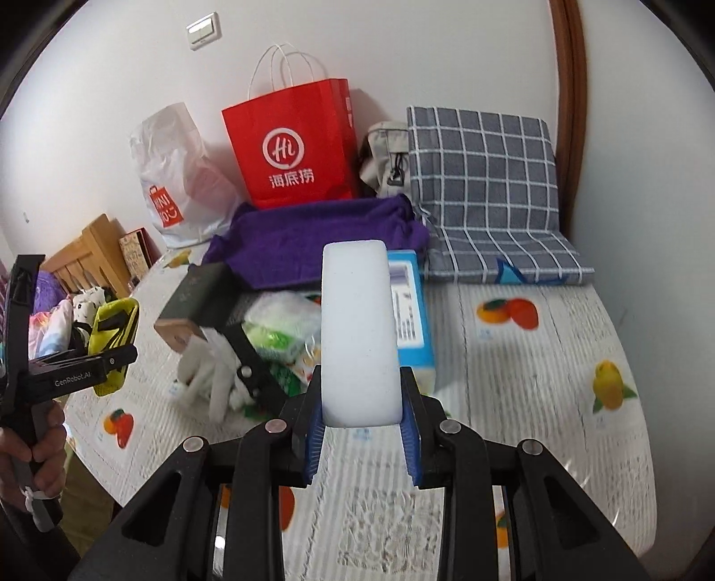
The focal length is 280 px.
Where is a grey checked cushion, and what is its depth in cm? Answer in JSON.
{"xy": [482, 172], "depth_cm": 38.2}
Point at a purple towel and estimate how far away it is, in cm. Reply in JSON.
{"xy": [274, 249], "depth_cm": 46.7}
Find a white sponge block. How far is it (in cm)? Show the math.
Pixel: (358, 335)
Edges: (321, 336), (395, 332)
Size in pixels = √((395 − 321)² + (336 − 332)²) = 74 px
Real size ≈ 2.9 cm
Depth = focal length × real size / size in pixels = 280 × 2.9 / 74 = 11.0 cm
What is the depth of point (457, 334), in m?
0.297
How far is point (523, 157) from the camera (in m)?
0.365
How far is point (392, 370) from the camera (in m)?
0.099
